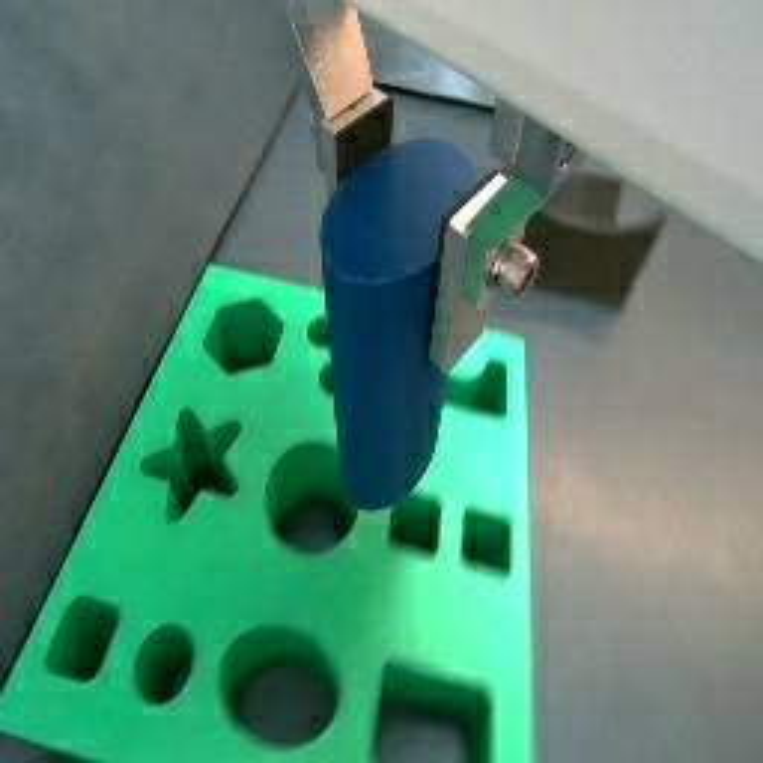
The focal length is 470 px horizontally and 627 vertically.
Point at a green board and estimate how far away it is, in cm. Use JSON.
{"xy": [195, 570], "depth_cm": 23.7}
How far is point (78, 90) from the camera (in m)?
0.341
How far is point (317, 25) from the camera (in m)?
0.123
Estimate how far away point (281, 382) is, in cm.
29.7
